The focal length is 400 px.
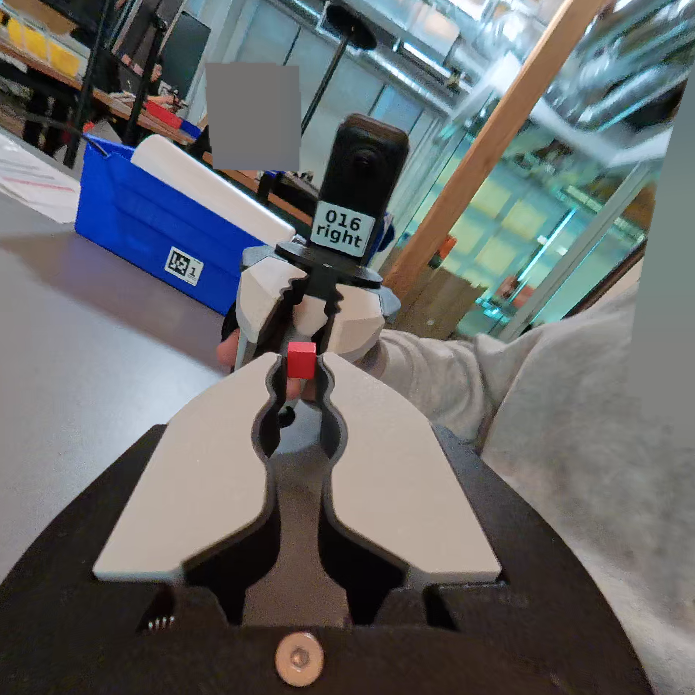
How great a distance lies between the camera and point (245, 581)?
2.63 inches

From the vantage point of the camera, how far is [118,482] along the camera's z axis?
72 millimetres

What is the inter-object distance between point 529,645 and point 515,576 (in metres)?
0.010

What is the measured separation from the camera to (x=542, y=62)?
266.3 cm

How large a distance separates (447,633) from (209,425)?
0.062 m

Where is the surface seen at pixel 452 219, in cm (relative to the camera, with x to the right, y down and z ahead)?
(66.8, -82.3, 287.4)

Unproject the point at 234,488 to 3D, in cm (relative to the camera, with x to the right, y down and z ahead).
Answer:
(-2.2, 2.8, 7.4)

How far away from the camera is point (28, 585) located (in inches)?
2.10

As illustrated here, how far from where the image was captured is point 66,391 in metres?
0.231

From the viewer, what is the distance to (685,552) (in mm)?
213

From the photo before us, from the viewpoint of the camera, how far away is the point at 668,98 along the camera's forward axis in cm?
361.2

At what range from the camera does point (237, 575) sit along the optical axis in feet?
0.212

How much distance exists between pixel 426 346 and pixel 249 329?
281 millimetres

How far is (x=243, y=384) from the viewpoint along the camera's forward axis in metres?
0.105

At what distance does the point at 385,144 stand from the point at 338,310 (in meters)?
0.117

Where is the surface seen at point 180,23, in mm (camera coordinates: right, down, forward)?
(-2125, -3946, 5184)
